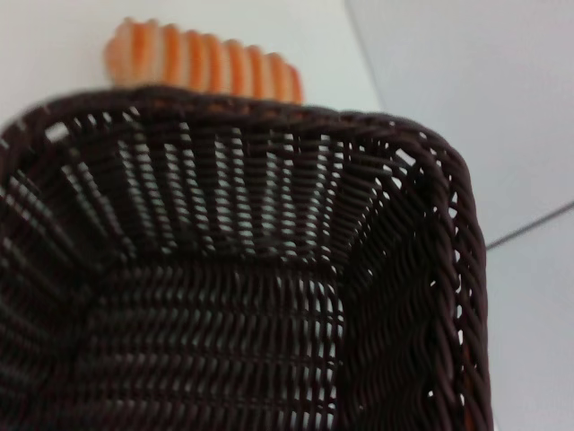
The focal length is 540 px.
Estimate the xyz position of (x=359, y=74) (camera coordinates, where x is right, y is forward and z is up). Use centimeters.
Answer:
(6.4, 52.7, 13.8)

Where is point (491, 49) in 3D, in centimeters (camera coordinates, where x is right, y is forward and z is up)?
(15.5, 42.9, 13.1)

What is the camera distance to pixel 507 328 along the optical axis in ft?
1.363

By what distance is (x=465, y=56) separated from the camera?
451 millimetres

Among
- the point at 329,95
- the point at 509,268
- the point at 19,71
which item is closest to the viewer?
the point at 19,71

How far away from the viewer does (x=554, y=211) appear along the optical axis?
0.385 meters

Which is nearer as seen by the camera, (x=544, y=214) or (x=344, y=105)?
(x=544, y=214)

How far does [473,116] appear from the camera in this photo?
0.444 meters

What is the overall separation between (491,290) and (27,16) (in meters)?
0.396

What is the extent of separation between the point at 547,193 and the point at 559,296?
0.073m

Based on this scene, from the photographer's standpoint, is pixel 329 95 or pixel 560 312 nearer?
pixel 560 312

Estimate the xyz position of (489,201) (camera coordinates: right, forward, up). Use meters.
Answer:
(0.155, 0.431, 0.012)

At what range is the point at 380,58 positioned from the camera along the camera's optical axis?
1.755 feet

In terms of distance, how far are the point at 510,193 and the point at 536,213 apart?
26 mm

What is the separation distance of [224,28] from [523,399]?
14.90 inches

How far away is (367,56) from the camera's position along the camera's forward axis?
0.540 m

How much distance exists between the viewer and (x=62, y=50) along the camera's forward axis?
383 millimetres

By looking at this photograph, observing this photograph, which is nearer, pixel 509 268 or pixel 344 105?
pixel 509 268

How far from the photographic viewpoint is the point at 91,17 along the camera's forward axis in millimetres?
411

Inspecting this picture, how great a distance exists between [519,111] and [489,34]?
7.0 centimetres

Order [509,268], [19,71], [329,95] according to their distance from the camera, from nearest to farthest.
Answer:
[19,71] → [509,268] → [329,95]

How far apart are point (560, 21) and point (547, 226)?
143 mm

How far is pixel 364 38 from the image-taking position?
0.549 meters
